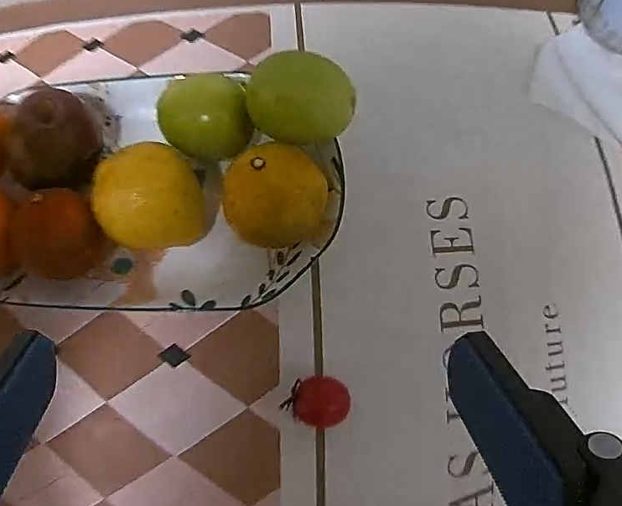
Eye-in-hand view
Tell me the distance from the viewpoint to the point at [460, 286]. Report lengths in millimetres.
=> 315 mm
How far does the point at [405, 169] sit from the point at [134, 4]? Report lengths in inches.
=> 10 in
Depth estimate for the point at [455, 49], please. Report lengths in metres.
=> 0.37 m
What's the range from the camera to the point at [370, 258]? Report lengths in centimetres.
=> 32 cm
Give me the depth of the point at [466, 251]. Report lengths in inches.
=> 13 in
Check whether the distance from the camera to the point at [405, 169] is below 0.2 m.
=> Nope
